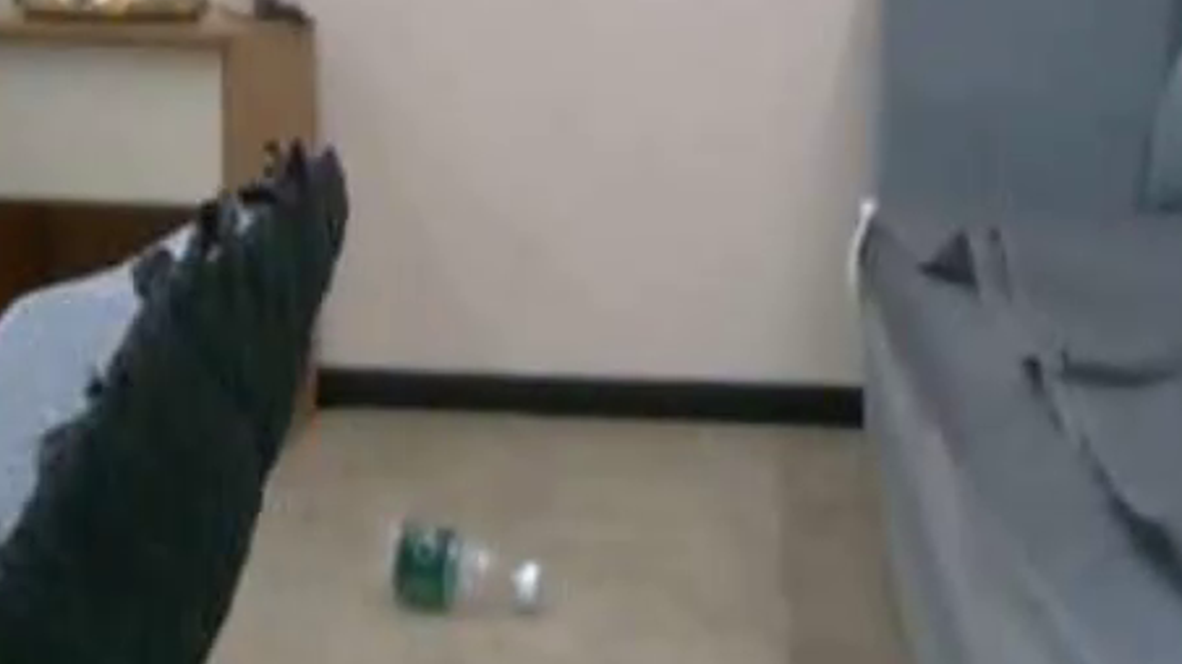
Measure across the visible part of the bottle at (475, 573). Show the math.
Actual size ≈ 15.9 cm
Edge pixels: (390, 563), (540, 581)
Apparent size = √((540 - 390)² + (581 - 563)²) = 151 px
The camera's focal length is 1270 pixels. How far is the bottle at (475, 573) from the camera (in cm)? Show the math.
Distance from the camera = focal length · actual size / apparent size = 1270 · 15.9 / 151 = 133.7 cm
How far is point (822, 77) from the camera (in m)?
1.922
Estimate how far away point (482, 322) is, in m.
1.942
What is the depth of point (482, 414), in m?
1.948
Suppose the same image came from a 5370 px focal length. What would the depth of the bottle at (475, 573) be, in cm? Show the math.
Distance from the camera = focal length · actual size / apparent size = 5370 · 15.9 / 151 = 565.5 cm
